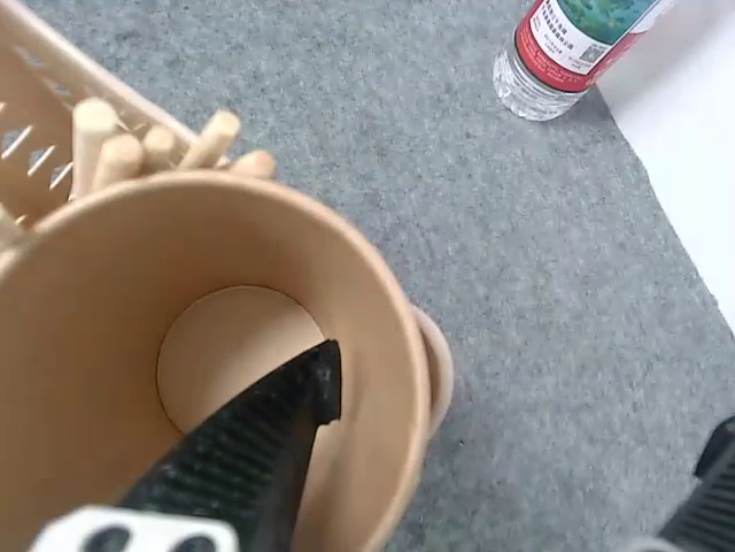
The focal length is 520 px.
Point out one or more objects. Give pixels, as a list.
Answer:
- paper cup (116, 266)

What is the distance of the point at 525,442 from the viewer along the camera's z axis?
276mm

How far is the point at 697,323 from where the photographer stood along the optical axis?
332mm

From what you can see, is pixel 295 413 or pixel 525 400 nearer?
pixel 295 413

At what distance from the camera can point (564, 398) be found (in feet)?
0.95

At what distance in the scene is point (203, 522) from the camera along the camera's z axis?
7.6 cm

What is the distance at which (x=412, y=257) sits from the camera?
0.944ft

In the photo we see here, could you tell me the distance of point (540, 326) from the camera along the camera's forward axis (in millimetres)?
298

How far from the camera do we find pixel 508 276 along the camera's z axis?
302mm

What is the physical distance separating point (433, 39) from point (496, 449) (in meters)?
0.25

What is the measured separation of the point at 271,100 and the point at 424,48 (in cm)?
10.8

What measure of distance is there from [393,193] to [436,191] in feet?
0.09

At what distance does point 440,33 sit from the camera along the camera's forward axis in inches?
13.29

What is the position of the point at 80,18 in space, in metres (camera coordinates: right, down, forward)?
(-0.157, -0.136, 0.272)

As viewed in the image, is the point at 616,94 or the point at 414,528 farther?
the point at 616,94

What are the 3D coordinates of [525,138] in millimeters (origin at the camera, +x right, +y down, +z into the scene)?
(95, -89, 334)

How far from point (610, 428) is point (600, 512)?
0.04 metres
